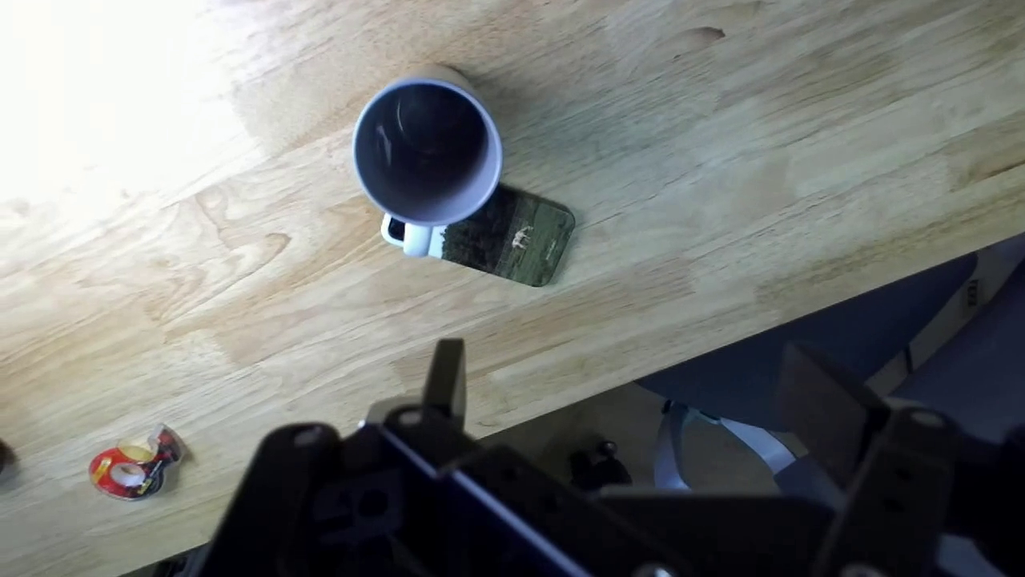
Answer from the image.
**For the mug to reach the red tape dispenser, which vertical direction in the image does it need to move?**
down

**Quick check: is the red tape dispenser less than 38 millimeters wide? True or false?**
False

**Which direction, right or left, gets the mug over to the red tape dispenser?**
left

